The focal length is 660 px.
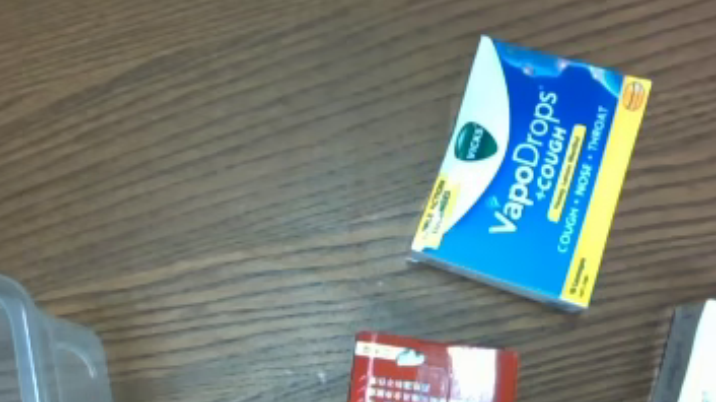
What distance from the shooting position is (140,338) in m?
0.324

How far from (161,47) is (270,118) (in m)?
0.079

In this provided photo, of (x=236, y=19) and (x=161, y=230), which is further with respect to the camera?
(x=236, y=19)

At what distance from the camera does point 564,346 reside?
320 millimetres

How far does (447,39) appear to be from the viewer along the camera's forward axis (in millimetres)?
367

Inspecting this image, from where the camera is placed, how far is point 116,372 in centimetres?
32.0

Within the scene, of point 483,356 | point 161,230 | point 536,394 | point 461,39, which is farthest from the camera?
point 461,39

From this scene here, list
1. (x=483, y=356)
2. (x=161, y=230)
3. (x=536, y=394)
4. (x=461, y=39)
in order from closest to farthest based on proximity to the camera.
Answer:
1. (x=483, y=356)
2. (x=536, y=394)
3. (x=161, y=230)
4. (x=461, y=39)

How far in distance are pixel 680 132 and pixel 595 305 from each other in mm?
98

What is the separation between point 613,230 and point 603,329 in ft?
0.160

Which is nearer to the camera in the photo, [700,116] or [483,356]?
[483,356]

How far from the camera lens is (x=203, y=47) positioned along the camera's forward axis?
36.9cm

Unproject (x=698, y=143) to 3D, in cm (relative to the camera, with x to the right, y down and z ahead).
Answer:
(16.5, -2.8, 34.7)

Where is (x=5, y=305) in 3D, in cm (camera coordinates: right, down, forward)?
(-13.5, 4.0, 23.6)

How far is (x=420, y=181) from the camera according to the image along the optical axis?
1.130 ft

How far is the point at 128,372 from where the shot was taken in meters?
0.319

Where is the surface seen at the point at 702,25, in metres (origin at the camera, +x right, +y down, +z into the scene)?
(0.174, -0.089, 0.365)

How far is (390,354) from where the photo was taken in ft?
0.951

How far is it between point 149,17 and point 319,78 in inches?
4.26

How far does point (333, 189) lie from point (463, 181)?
0.226ft

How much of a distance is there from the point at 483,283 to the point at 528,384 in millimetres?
51

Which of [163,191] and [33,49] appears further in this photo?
[33,49]

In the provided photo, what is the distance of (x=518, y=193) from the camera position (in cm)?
31.1
